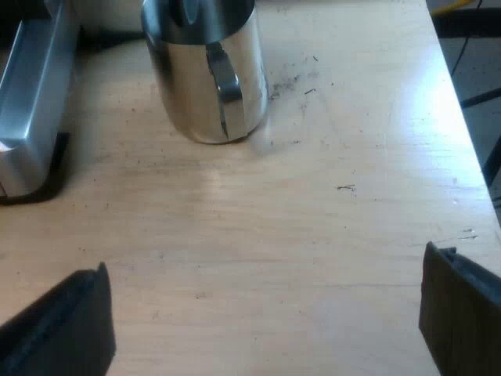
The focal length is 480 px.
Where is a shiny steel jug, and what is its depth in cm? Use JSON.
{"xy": [207, 70], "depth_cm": 28.8}
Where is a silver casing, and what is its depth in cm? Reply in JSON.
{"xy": [31, 94], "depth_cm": 31.6}
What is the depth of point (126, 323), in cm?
28.5
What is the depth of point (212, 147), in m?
0.353
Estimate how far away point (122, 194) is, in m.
0.336
